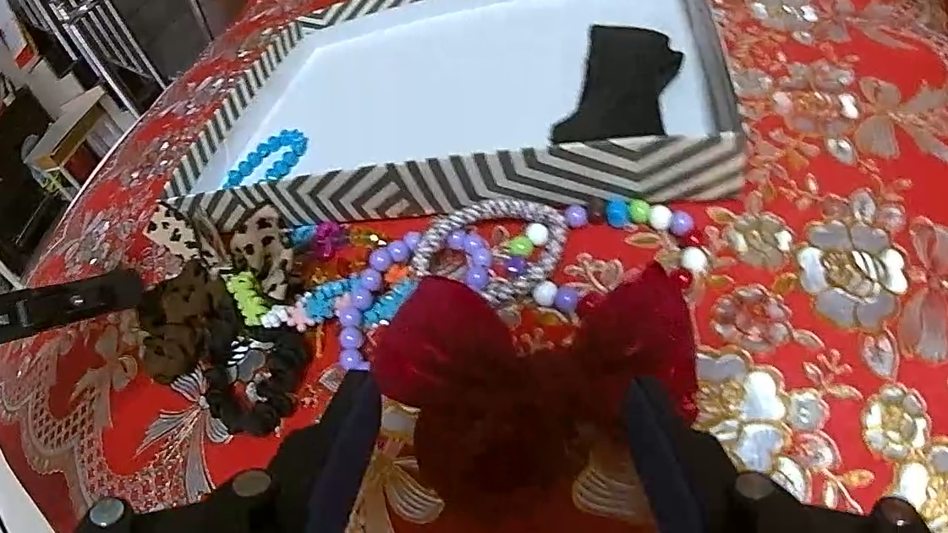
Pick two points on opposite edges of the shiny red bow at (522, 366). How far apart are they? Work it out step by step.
Actual span ≈ 9.4 cm
Endpoints: (419, 411), (682, 297)
Span in pixels = sqrt((682 - 419)^2 + (411 - 297)^2) = 287 px
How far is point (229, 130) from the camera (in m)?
0.34
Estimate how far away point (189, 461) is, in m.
0.20
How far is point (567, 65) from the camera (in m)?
0.29
